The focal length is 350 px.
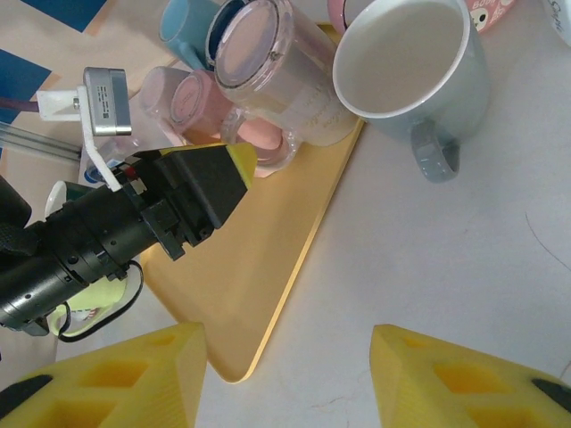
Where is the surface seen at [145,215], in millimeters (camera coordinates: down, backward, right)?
(1, -212, -84)

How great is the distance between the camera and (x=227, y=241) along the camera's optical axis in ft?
1.356

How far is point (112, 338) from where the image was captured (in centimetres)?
55.5

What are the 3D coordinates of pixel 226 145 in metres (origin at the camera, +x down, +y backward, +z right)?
(-0.047, -0.242, -0.040)

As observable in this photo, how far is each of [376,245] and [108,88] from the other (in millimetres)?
229

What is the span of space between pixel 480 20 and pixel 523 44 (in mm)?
35

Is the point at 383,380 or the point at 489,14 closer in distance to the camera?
the point at 383,380

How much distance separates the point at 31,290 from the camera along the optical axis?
0.205 metres

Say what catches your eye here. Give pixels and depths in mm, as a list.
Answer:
- upright grey mug (410, 72): 204 mm

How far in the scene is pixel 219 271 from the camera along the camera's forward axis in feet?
1.359

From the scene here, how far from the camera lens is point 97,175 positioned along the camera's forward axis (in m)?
0.605

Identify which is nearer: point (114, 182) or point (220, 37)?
point (114, 182)

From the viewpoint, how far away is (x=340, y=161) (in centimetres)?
32.7

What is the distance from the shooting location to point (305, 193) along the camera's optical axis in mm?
349

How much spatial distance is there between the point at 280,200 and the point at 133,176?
170 mm

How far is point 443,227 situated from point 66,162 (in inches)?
35.39

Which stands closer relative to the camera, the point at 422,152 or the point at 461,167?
the point at 422,152

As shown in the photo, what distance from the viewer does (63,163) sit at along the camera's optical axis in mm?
854
